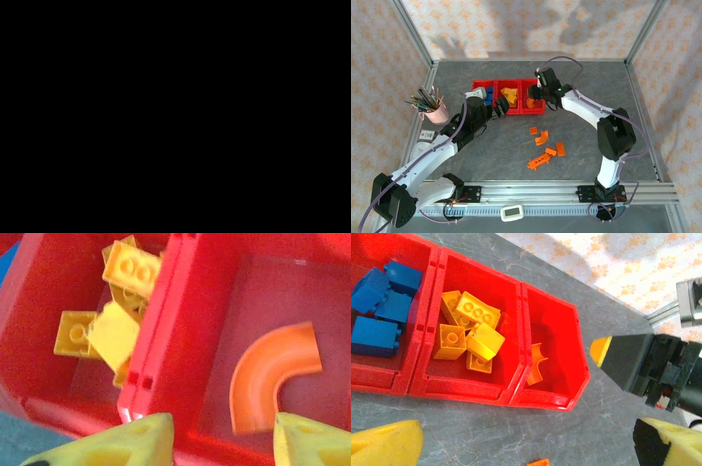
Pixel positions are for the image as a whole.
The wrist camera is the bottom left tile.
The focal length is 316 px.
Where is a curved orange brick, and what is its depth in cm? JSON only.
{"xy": [272, 373], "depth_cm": 20.9}
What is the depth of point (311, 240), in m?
0.207
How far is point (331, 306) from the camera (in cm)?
22.6
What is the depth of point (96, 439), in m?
0.073
